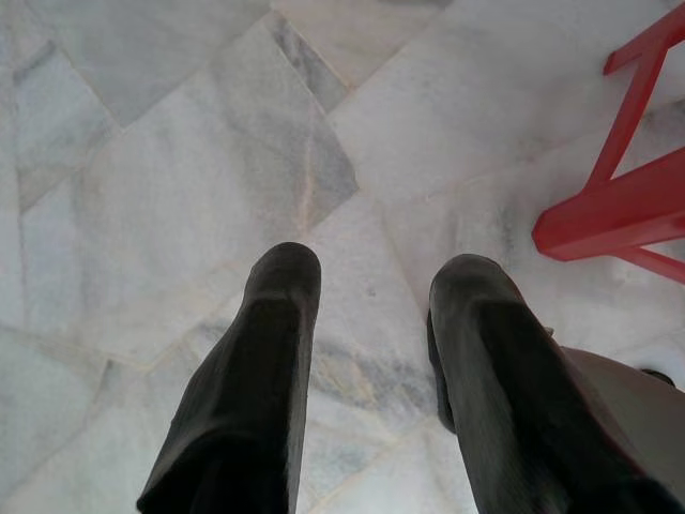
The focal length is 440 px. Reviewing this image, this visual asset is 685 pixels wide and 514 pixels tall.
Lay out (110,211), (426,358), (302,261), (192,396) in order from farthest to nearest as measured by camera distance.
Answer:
1. (110,211)
2. (426,358)
3. (302,261)
4. (192,396)

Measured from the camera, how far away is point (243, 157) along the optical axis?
690mm

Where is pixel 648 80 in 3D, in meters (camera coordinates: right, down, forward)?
(0.367, -0.217, 0.527)

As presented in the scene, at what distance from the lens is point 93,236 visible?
701mm

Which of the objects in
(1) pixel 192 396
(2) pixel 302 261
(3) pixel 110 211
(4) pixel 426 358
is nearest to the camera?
(1) pixel 192 396

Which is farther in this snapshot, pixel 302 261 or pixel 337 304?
pixel 337 304

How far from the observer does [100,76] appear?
2.386 feet

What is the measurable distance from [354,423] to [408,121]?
46.3cm

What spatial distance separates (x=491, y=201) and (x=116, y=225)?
59.1 centimetres

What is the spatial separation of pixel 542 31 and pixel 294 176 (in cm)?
44.6

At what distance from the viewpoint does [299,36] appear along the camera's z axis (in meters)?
0.70

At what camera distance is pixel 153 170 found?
2.304 ft

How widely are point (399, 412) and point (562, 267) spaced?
0.32 meters

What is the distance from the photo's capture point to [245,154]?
2.265ft

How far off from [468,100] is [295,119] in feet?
0.88

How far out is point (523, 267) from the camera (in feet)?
2.11

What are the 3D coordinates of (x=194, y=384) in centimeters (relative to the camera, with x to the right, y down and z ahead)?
(-2.3, 1.9, 6.7)

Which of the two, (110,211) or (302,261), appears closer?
(302,261)

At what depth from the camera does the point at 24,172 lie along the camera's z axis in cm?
72.0

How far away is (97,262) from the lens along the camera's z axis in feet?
2.29

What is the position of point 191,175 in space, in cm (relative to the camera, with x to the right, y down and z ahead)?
(-24.7, -13.3, 69.6)

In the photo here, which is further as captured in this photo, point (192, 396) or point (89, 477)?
point (89, 477)

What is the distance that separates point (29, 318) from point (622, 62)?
981 mm
